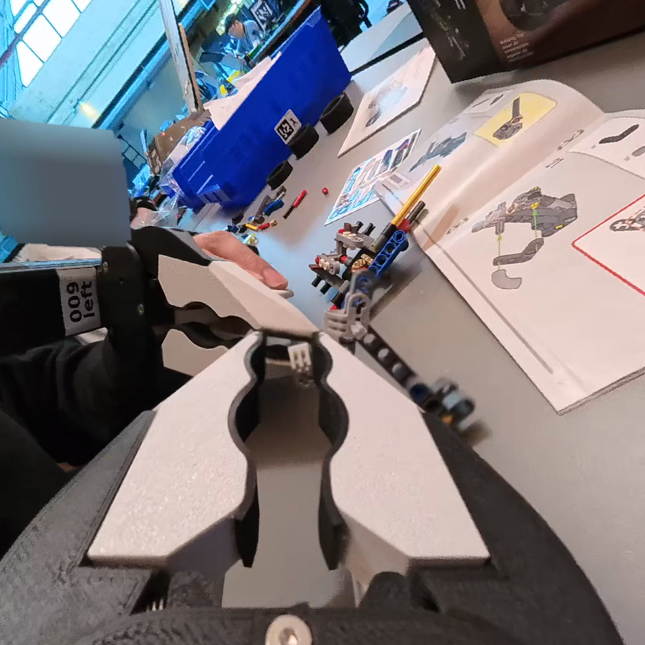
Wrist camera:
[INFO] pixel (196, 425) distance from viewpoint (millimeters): 84
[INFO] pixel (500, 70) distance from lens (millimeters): 326
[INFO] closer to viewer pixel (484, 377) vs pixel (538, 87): pixel (484, 377)
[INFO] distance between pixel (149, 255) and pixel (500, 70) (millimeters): 290
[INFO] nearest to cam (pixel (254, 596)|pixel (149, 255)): pixel (254, 596)
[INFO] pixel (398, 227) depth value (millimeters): 243
